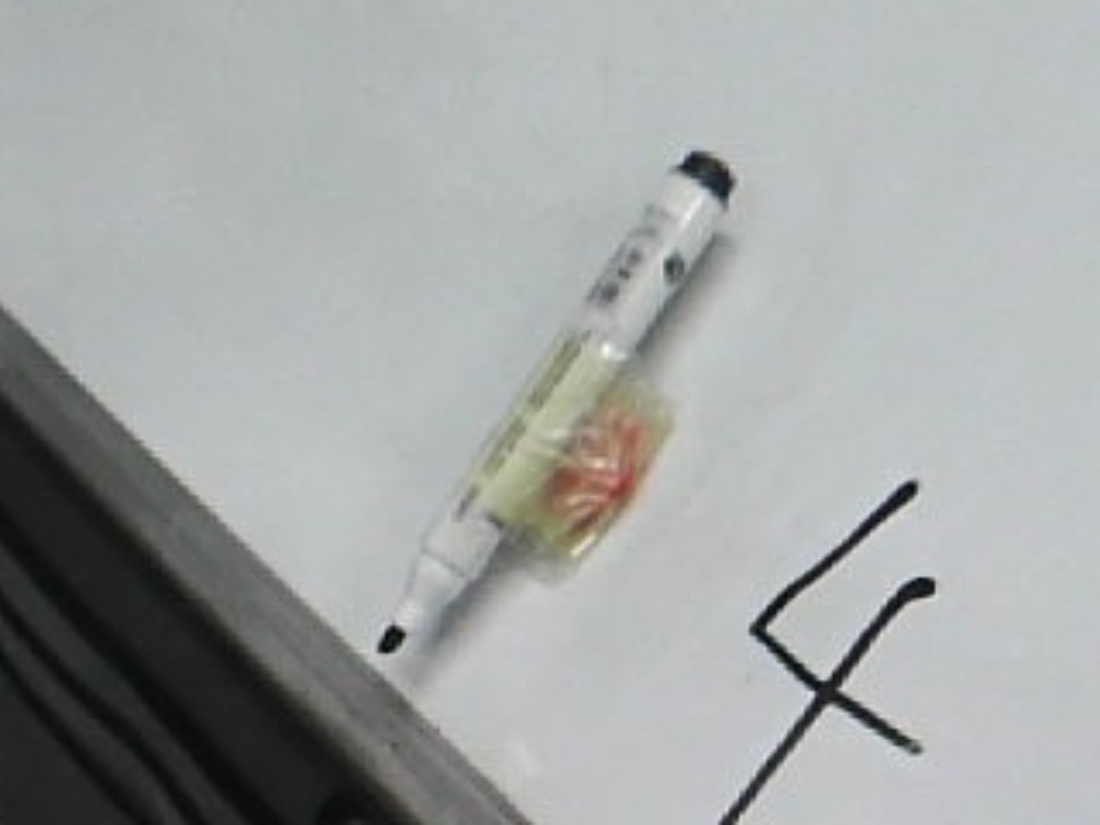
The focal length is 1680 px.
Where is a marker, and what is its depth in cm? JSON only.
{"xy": [500, 500], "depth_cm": 37.4}
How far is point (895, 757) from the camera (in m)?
0.33
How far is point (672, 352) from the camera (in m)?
0.39
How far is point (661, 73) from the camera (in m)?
0.41
